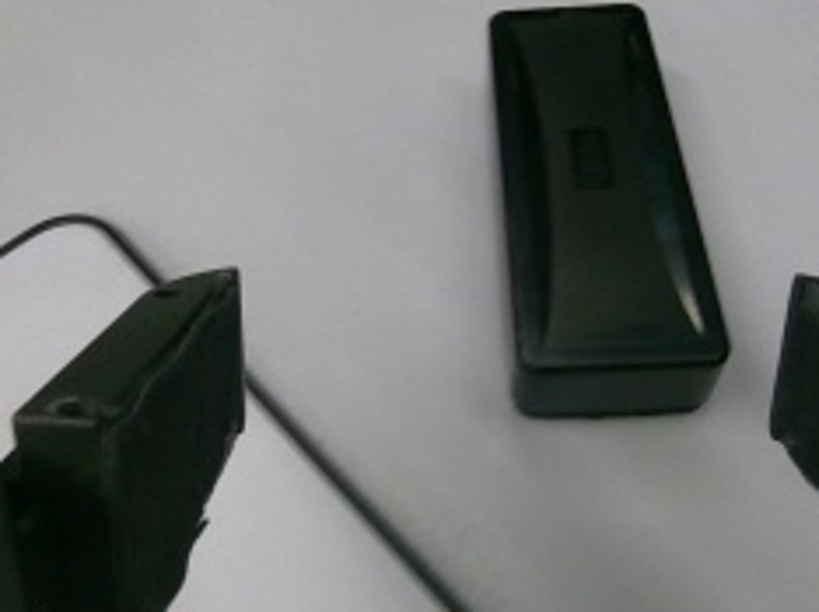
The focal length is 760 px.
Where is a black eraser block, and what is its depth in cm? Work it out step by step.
Location: (621, 337)
Opposite edges: (507, 217), (692, 204)
Size in pixels = √((692 − 507)² + (217 − 204)²) = 185 px
Actual size ≈ 4.6 cm
Distance = focal length × actual size / size in pixels = 760 × 4.6 / 185 = 18.9 cm
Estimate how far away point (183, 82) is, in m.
0.27
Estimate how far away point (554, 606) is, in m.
0.17
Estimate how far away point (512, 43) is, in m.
0.22
